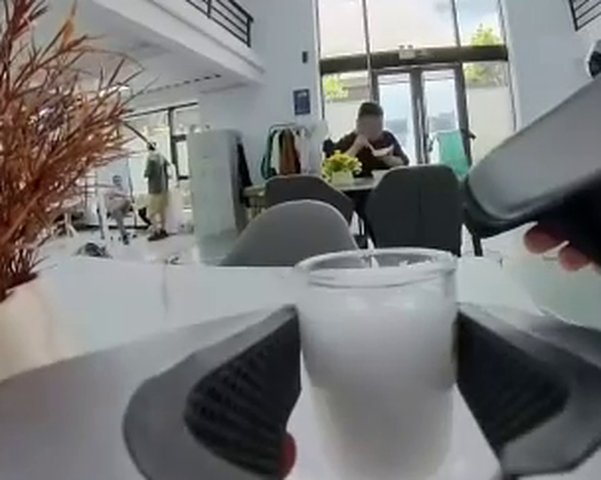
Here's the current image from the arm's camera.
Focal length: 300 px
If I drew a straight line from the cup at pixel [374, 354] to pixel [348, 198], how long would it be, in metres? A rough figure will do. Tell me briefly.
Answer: Pixel [348, 198] lies at a distance from the cup at pixel [374, 354] of about 1.27 m.
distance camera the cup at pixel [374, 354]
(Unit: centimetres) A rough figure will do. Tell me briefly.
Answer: Along the camera's viewing axis, the cup at pixel [374, 354] is 8 cm out.
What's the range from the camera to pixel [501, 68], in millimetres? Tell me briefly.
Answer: Pixel [501, 68] appears at a camera distance of 3779 mm.
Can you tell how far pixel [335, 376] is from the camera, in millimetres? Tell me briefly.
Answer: The camera is separated from pixel [335, 376] by 86 mm.
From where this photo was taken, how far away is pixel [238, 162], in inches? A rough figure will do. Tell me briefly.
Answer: The z-distance from the camera to pixel [238, 162] is 205 in.
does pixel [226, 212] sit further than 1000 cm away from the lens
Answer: no
